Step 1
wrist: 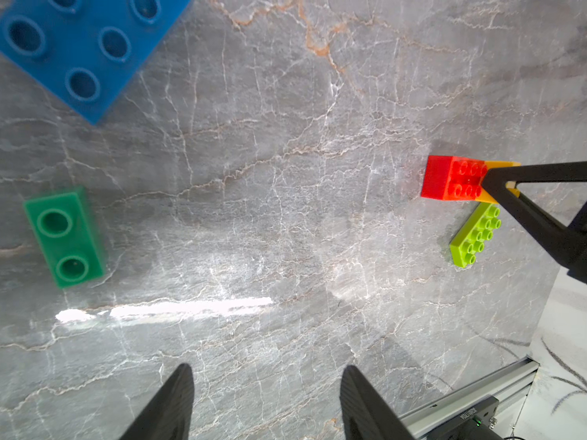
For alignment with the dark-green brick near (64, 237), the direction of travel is left.
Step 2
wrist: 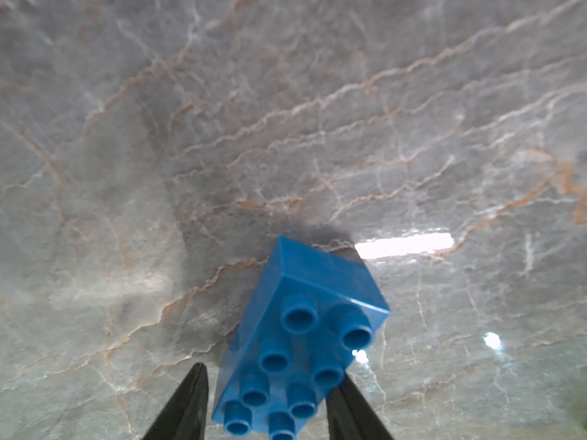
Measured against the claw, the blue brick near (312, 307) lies right.
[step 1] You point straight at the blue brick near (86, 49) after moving 56 millimeters to the left and 99 millimeters up.
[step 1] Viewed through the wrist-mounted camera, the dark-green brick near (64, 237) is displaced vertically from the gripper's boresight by 45 millimeters up.
